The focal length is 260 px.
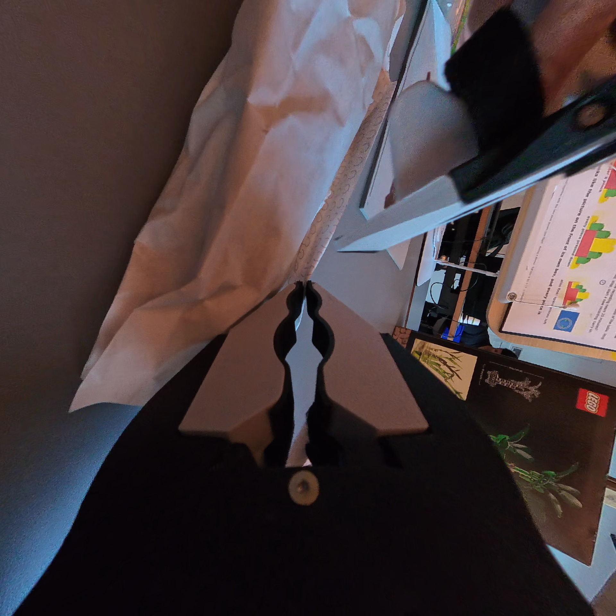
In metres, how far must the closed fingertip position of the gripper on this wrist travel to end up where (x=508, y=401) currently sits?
0.346

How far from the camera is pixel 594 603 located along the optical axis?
336.2cm

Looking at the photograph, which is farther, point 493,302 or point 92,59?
point 493,302

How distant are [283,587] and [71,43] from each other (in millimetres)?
122

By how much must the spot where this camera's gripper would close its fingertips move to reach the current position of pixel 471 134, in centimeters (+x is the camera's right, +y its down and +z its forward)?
(6.6, -5.5, -5.1)

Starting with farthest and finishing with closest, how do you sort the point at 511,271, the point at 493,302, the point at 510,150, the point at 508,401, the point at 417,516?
the point at 493,302 > the point at 511,271 > the point at 508,401 > the point at 510,150 > the point at 417,516

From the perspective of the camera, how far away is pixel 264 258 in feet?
0.313

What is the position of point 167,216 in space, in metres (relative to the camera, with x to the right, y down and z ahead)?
(-0.045, -0.029, 0.083)

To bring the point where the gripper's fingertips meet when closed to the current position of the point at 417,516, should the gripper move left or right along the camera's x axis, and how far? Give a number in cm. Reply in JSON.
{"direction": "right", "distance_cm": 2.1}

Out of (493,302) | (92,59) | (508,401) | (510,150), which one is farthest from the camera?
(493,302)

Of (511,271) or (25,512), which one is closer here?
(25,512)

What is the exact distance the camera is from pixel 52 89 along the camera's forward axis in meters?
0.062

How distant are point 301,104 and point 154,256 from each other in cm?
6.7

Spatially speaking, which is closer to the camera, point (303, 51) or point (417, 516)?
point (417, 516)

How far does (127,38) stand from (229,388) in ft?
0.334

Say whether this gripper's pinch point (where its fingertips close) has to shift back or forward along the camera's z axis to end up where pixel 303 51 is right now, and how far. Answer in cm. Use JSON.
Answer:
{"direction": "back", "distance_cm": 7.5}

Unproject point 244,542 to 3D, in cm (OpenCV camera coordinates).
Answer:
(-1.1, 3.9, 4.3)

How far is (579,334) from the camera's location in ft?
1.263

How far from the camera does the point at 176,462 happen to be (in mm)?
58

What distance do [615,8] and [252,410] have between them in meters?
0.159

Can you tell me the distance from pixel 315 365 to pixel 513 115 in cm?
18.5

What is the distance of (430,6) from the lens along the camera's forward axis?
22.0 cm

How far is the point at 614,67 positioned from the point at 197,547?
6.68 inches

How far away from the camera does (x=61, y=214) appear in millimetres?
69

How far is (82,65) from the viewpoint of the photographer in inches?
2.59

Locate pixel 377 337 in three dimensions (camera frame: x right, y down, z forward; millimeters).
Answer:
(25, 11, 95)

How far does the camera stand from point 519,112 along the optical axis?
9.0 cm
